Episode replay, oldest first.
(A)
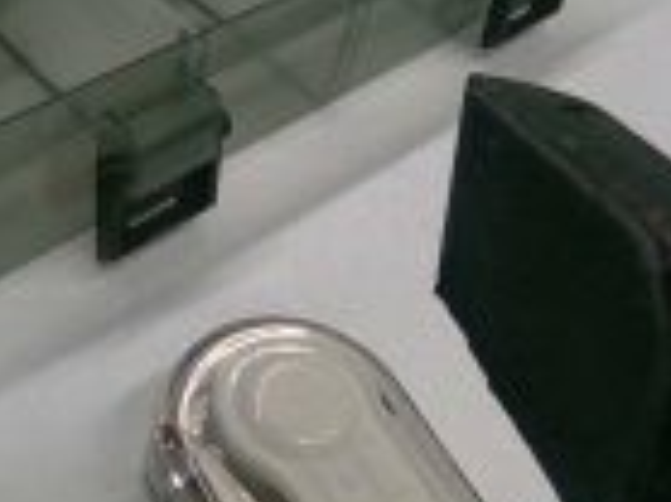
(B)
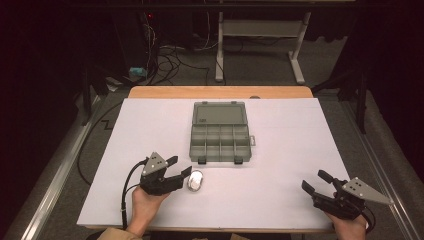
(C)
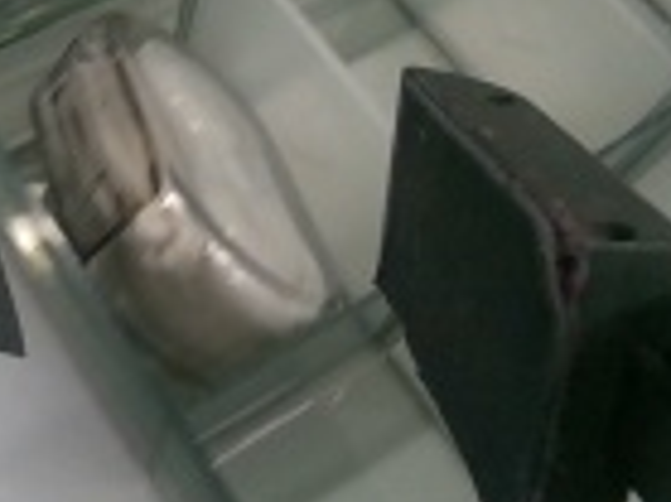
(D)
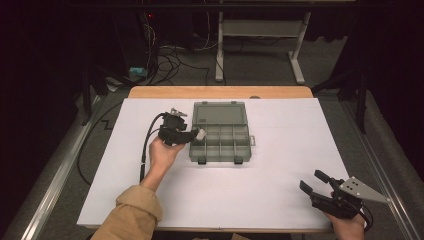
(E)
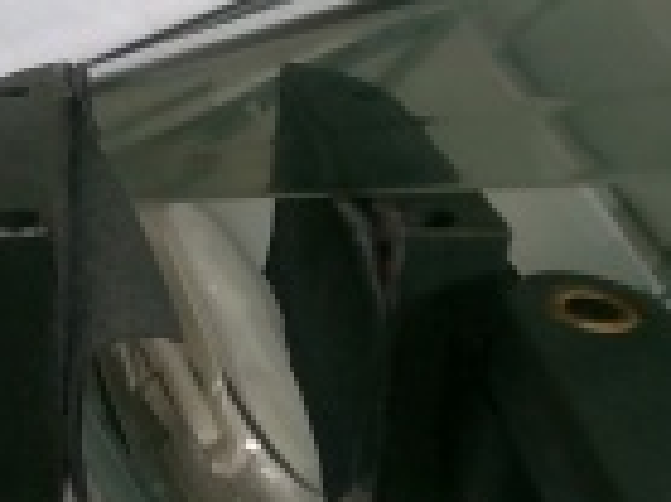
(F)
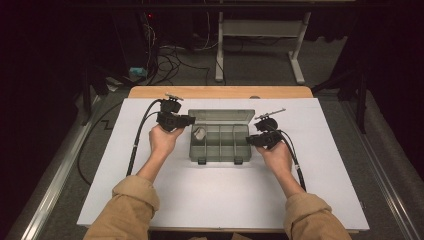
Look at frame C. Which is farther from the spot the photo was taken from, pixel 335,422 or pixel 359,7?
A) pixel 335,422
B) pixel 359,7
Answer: B) pixel 359,7
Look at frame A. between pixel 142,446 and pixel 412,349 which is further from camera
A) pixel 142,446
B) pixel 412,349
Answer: B) pixel 412,349
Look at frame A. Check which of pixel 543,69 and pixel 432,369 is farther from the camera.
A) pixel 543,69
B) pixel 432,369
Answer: A) pixel 543,69
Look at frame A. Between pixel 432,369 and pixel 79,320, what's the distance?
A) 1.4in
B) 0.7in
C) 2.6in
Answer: C) 2.6in
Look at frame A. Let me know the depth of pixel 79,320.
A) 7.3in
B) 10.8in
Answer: A) 7.3in
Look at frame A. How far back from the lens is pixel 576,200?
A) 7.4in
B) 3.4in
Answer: B) 3.4in
